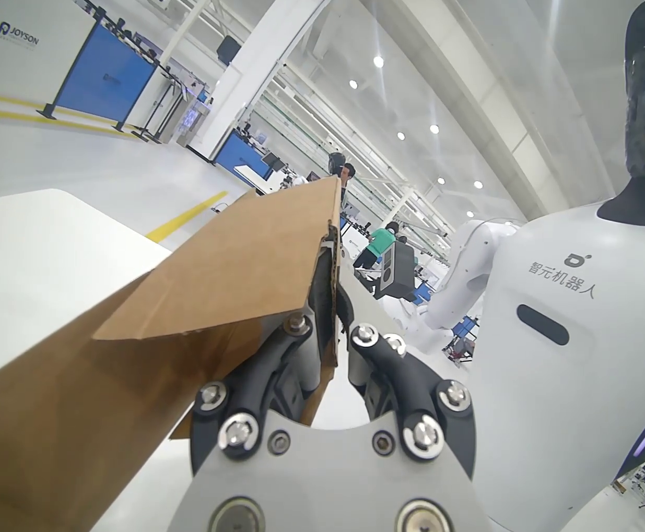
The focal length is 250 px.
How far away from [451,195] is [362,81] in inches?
131.16

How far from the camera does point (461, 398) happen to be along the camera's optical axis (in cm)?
6.7

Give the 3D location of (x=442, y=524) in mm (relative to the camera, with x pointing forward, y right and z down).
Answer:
(44, 23, 50)

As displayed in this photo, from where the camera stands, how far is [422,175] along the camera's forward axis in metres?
6.18

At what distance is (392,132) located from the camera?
19.031 ft

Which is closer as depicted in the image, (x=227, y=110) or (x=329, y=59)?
(x=227, y=110)

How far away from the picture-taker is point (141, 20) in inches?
163.33

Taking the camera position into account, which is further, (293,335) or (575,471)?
(575,471)

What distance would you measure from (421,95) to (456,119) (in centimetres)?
83.1

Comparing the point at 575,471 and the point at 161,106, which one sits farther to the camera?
the point at 161,106

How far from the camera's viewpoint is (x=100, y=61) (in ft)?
7.71

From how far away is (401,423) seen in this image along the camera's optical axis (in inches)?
2.37

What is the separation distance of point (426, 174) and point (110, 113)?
611.5 cm

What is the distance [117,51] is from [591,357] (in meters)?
4.01

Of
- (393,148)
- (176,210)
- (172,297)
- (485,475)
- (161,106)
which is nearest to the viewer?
(172,297)

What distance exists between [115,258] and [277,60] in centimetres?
503.1

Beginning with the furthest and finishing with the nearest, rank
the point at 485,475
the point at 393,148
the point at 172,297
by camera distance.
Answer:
the point at 393,148
the point at 485,475
the point at 172,297

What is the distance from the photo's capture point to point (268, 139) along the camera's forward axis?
593.1 cm

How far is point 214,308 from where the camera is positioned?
0.252 feet

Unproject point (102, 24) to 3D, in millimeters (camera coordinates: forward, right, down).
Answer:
(2073, -2001, -2180)

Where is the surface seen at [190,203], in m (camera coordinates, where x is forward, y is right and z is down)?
(3.077, -1.610, -0.763)

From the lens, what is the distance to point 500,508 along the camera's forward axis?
28.5 centimetres

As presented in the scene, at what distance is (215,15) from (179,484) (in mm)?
6627
